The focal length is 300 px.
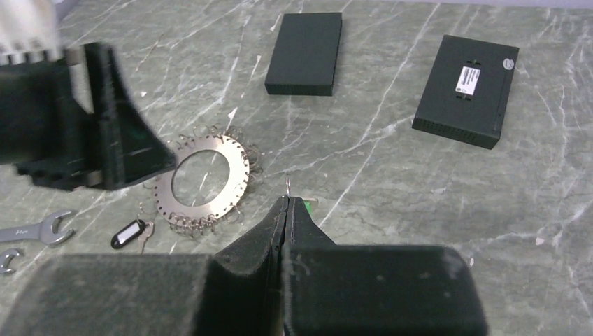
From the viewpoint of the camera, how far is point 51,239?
1.307ft

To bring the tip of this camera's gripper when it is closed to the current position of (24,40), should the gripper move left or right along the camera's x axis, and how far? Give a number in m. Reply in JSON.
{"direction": "left", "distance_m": 0.170}

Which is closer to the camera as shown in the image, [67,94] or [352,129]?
[67,94]

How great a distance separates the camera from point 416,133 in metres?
0.400

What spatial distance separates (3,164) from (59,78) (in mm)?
62

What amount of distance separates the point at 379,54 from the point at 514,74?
19.0 centimetres

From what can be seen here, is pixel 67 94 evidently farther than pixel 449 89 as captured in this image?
No

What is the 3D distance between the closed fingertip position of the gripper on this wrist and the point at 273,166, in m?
0.262

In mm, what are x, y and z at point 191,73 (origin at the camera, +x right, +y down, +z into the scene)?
(-189, -161, 520)

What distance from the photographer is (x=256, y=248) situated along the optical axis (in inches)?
3.29

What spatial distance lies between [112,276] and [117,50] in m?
0.690

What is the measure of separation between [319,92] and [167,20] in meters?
0.382

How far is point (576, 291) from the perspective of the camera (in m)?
0.292

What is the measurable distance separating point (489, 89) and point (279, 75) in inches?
11.17

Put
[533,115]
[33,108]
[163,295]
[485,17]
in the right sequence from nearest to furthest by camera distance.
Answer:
1. [163,295]
2. [33,108]
3. [533,115]
4. [485,17]

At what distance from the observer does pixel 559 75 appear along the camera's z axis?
1.341 feet

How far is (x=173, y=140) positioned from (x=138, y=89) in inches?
5.64

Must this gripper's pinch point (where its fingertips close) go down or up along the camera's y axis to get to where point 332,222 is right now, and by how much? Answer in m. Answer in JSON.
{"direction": "down", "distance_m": 0.048}

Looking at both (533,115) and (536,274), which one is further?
(533,115)

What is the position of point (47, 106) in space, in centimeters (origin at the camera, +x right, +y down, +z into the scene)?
(-16.1, -3.8, 19.0)

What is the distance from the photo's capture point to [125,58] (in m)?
0.567

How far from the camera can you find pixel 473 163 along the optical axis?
36.8 cm

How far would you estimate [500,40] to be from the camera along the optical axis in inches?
17.85

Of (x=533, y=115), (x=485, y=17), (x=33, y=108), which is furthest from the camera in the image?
(x=485, y=17)

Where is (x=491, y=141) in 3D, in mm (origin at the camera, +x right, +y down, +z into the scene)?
(227, -31, 360)

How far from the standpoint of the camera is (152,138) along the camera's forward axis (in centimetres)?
25.8

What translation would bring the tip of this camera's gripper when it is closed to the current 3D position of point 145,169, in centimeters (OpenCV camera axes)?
(-12.6, -1.7, 10.6)
